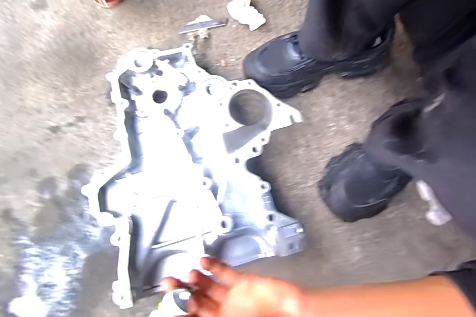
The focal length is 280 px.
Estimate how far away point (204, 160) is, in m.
0.45
